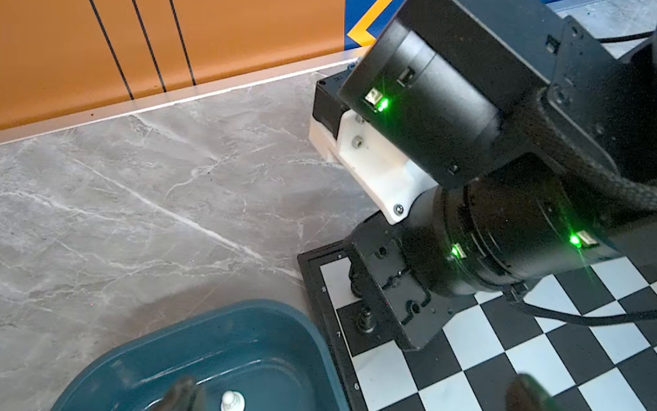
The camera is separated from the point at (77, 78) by 49 centimeters.
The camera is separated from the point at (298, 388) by 33 centimeters.
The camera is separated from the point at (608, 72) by 14 centimeters.
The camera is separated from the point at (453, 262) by 20 centimeters.
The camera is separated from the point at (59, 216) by 41 centimeters.
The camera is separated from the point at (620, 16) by 60 centimeters.
